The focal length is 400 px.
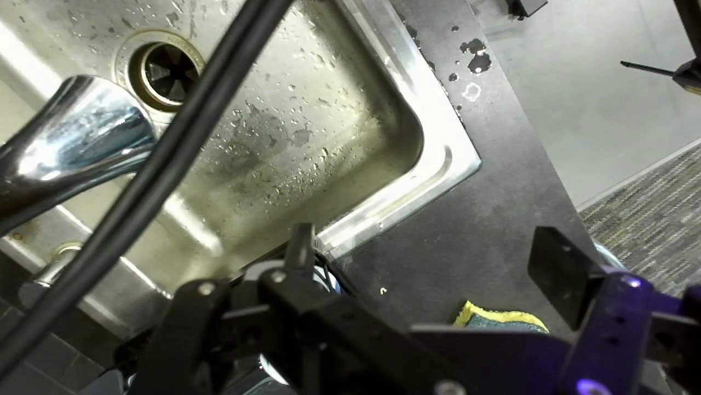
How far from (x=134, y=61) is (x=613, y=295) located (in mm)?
577

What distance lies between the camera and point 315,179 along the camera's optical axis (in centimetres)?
55.9

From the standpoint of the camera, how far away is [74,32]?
48.3cm

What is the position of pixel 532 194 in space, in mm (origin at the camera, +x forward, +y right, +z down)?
(448, 202, -4)

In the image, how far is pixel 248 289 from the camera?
0.378 feet

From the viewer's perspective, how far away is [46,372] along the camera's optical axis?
51.1cm

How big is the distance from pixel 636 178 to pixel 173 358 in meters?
1.743

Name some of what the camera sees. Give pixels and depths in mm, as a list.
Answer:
- chrome faucet (87, 129): 217 mm

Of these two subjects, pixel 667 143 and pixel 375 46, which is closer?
pixel 375 46

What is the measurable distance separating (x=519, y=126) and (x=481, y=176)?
0.212 feet

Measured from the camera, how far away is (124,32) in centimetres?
48.6

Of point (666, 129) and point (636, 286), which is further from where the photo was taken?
point (666, 129)

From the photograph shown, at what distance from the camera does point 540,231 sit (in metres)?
0.154

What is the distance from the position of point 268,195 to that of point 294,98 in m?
0.145

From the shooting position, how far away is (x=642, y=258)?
1614 millimetres

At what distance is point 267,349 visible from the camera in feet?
0.380

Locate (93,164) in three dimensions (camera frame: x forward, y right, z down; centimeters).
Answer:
(22.6, -14.5, -1.9)

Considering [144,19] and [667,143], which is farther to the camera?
[667,143]
